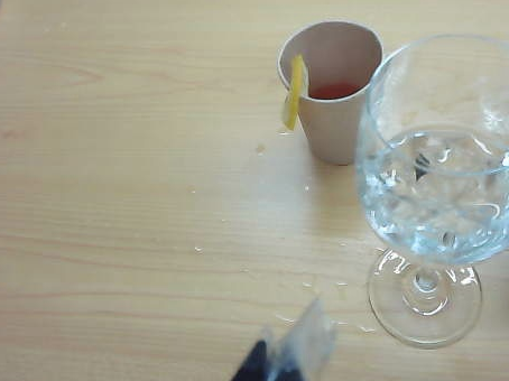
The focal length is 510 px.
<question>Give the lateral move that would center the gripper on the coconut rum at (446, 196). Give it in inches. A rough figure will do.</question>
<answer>Right: 2 in.</answer>
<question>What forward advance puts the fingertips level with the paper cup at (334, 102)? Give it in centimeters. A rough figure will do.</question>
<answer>~24 cm.</answer>
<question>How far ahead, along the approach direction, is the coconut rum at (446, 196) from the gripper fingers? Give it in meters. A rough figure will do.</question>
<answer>~0.10 m.</answer>
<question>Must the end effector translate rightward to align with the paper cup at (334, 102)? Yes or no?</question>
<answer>Yes.</answer>
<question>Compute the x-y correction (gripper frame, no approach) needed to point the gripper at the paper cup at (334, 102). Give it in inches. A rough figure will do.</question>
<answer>Right: 1 in and down: 2 in.</answer>
